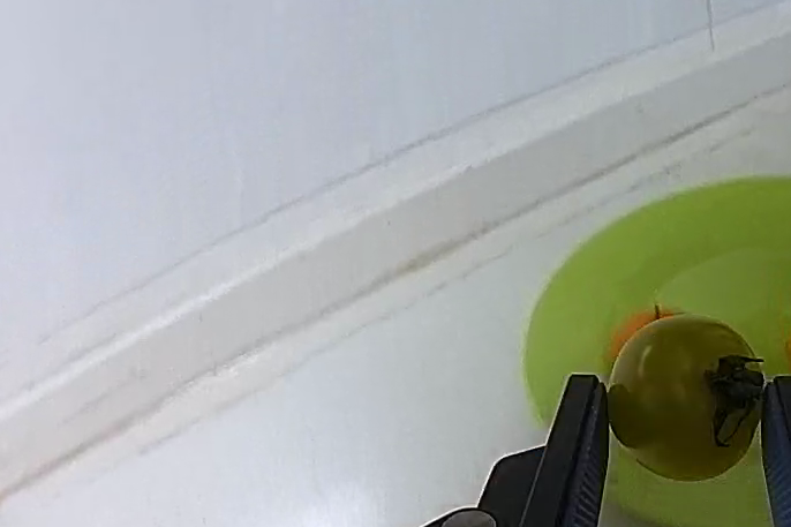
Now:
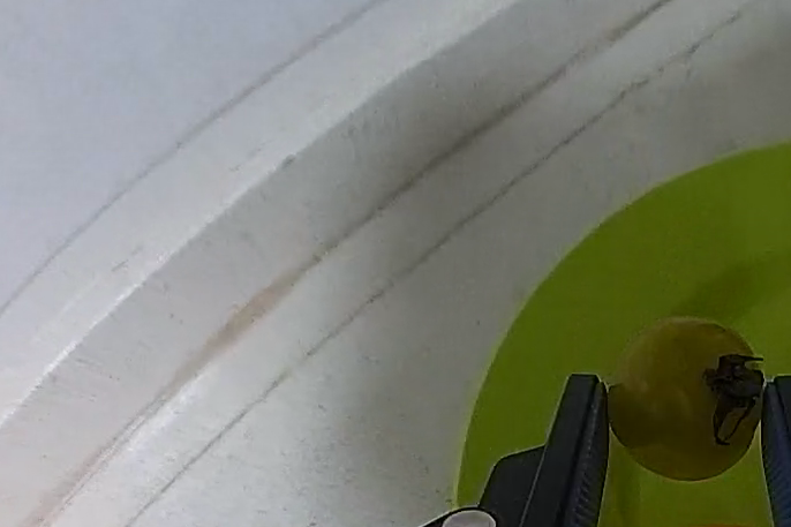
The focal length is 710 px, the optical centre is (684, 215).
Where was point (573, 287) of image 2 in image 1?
[619, 233]
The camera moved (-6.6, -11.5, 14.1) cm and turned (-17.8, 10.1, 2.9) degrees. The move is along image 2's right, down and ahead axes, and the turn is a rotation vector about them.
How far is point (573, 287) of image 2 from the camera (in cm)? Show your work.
Match in image 1: (619, 233)
Lens distortion: small
Without the rotation = (619, 233) rotated by (17.8, -10.1, -2.9) degrees = (478, 10)
Parallax in y = 10 - 287 = -277 px
Pixels from centre = 10 - 215 = -205 px
Depth = (focal length * move down - pixels from centre * move ahead) / parallax = (710 * (-11.5) - (-205) * 14.1) / (-277) = (-8165 - (-2890.5)) / (-277) = -5274.5 / (-277) = 19.0 cm
